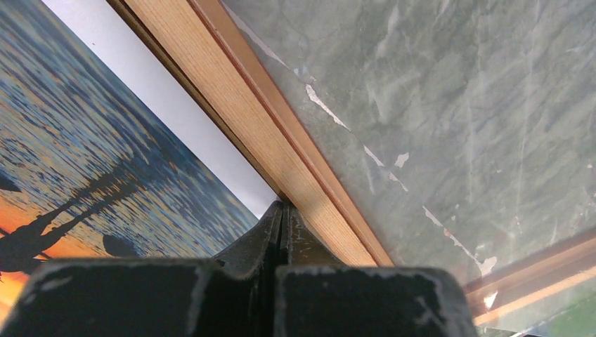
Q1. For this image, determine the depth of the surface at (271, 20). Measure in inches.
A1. About 4.3 inches from the camera.

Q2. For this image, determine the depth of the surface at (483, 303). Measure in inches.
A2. About 9.1 inches from the camera.

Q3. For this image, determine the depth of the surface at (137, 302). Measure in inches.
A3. About 1.2 inches from the camera.

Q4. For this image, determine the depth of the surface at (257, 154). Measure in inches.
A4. About 5.0 inches from the camera.

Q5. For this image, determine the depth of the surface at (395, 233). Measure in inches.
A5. About 7.1 inches from the camera.

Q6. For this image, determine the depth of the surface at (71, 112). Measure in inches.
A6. About 4.4 inches from the camera.

